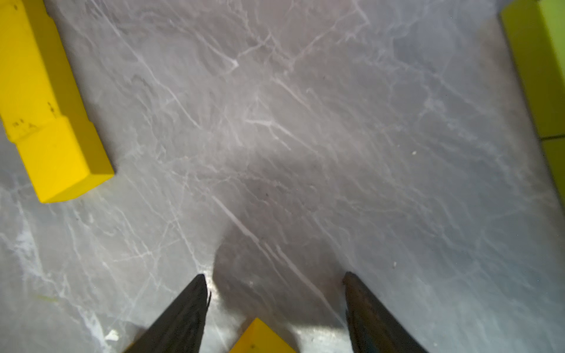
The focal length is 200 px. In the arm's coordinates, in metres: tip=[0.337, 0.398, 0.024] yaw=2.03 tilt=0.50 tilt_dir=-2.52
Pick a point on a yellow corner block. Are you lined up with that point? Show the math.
Yellow corner block: pixel (259, 340)
Going straight down, the gripper lands at: (279, 276)
Error right in the image: about -0.008 m
Error up in the image: about -0.024 m
Image right, in the arm's axes = (cos(yaw), sin(yaw)) = (cos(2.03), sin(2.03)) = (-0.443, 0.896)
Image up, in the arm's axes = (-sin(yaw), cos(yaw)) = (-0.896, -0.443)
Move = error right * image right + error up * image up = -0.008 * (-0.443, 0.896) + (-0.024) * (-0.896, -0.443) = (0.025, 0.003) m
Target = tip + move = (0.337, 0.398) + (0.025, 0.003) = (0.362, 0.401) m
Distance to move = sqrt(0.025^2 + 0.003^2) = 0.025 m
Lined up (within 0.02 m)? 0.025 >= 0.02, so no
